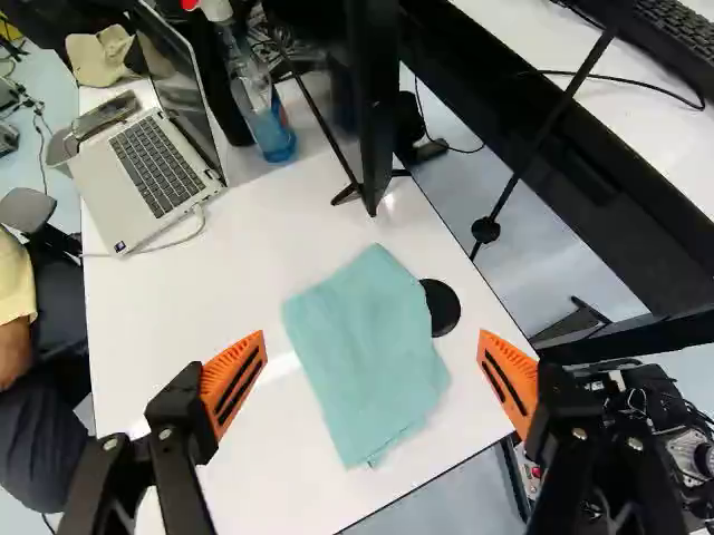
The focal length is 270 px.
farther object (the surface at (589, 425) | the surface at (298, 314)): The surface at (298, 314)
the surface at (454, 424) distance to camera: 13.2 inches
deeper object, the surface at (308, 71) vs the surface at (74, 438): The surface at (74, 438)
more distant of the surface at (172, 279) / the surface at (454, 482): The surface at (454, 482)
